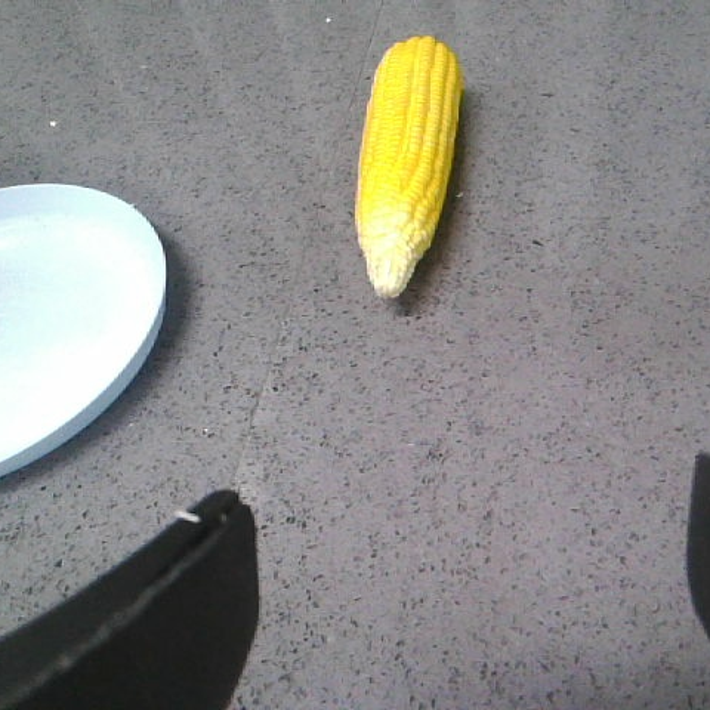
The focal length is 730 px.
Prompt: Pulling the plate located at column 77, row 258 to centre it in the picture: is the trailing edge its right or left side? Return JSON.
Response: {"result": "left"}

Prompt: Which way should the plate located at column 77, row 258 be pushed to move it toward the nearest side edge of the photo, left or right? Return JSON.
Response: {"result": "left"}

